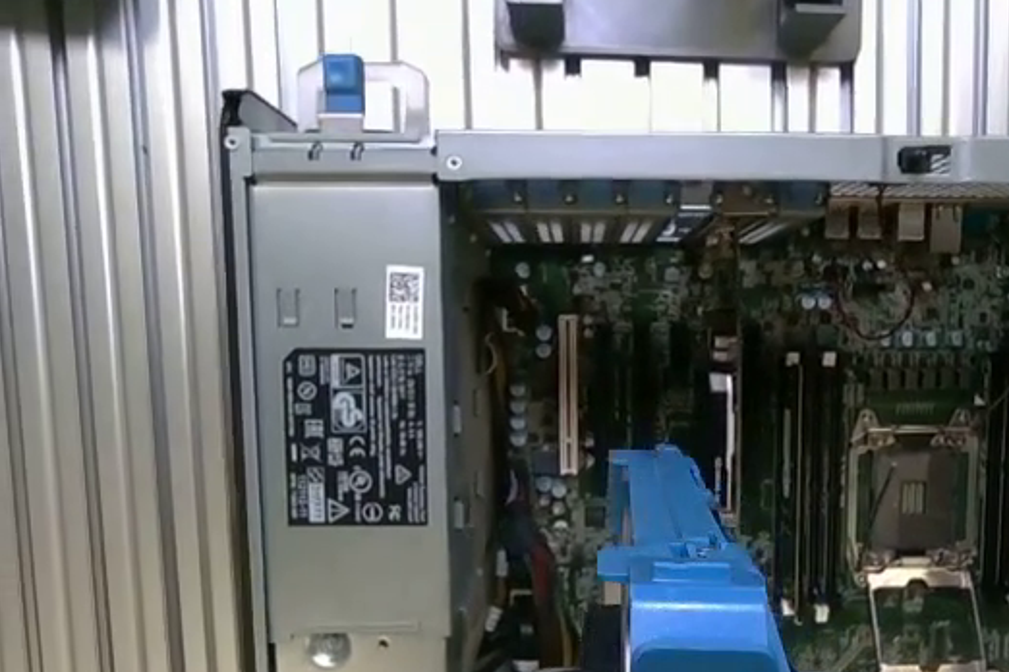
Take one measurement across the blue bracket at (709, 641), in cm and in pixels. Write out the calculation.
Real size ≈ 2.2 cm
Edges: (631, 655), (778, 630)
Size in the image = √((778 - 631)² + (655 - 630)²) = 149 px
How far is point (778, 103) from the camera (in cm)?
44.5
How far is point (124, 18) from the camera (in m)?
0.42
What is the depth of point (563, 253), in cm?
42.2
